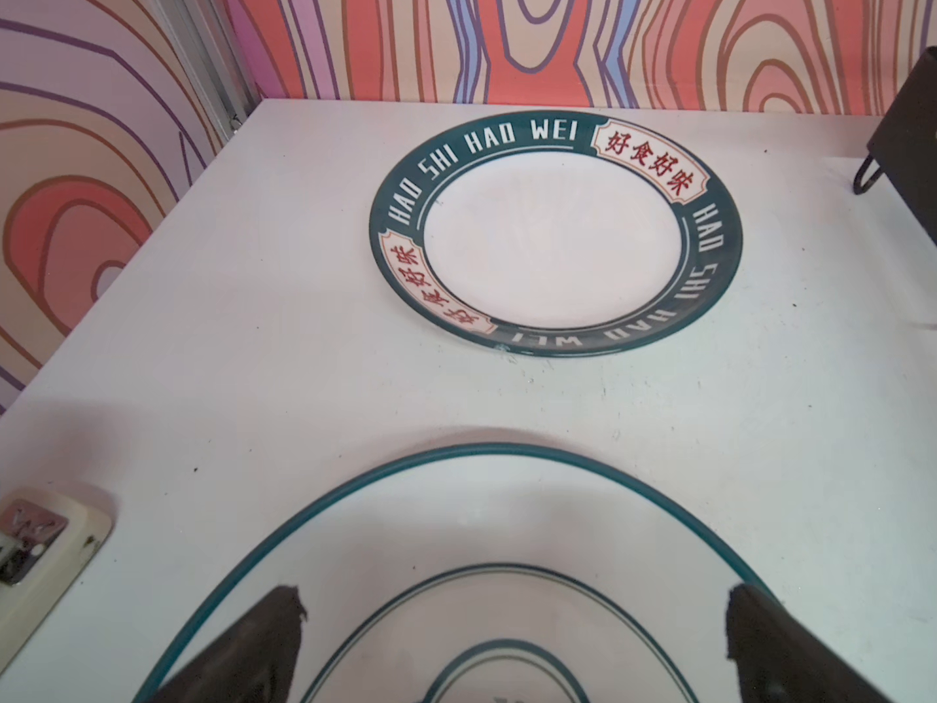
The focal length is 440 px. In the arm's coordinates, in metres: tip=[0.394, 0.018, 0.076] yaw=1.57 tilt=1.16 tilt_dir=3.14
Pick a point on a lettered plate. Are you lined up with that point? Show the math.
Lettered plate: at (553, 237)
Going straight down, the gripper lands at: (509, 662)
Error right in the image ≈ 0.026 m
Error up in the image ≈ 0.194 m
Image right, in the arm's axes = (cos(yaw), sin(yaw)) = (cos(1.57), sin(1.57)) = (0.001, 1.000)
Image up, in the arm's axes = (-sin(yaw), cos(yaw)) = (-1.000, 0.001)
Move = error right × image right + error up × image up = 0.026 × (0.001, 1.000) + 0.194 × (-1.000, 0.001) = (-0.194, 0.026) m
Goal = tip + move = (0.394, 0.018) + (-0.194, 0.026) = (0.200, 0.044) m
Distance to move = √((-0.194)² + 0.026²) = 0.196 m
Lined up (within 0.02 m)? 0.196 ≥ 0.02, so no
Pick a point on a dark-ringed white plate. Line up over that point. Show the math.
Dark-ringed white plate: at (494, 522)
Going straight down, the gripper lands at: (509, 662)
Error right in the image ≈ -0.006 m
Error up in the image ≈ 0.040 m
Image right, in the arm's axes = (cos(yaw), sin(yaw)) = (cos(1.57), sin(1.57)) = (0.001, 1.000)
Image up, in the arm's axes = (-sin(yaw), cos(yaw)) = (-1.000, 0.001)
Move = error right × image right + error up × image up = -0.006 × (0.001, 1.000) + 0.040 × (-1.000, 0.001) = (-0.040, -0.006) m
Goal = tip + move = (0.394, 0.018) + (-0.040, -0.006) = (0.354, 0.012) m
Distance to move = √((-0.040)² + (-0.006)²) = 0.040 m
Lined up already (within 0.02 m)? 0.040 ≥ 0.02, so no
